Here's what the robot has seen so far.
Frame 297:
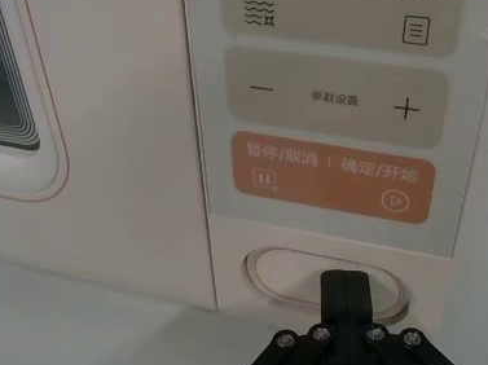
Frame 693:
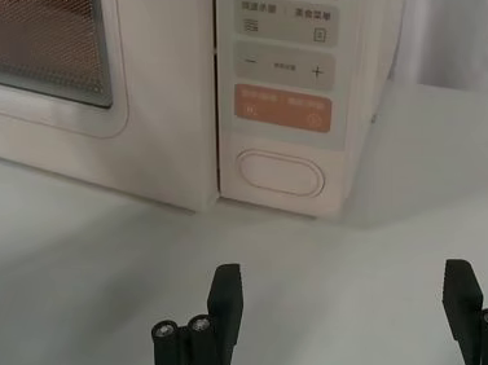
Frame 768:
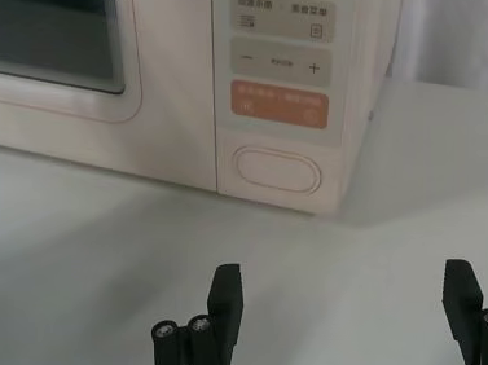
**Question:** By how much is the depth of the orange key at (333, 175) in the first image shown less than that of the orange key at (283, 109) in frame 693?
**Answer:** 5.9 inches

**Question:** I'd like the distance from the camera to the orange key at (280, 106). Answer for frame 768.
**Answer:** Approx. 11.7 inches

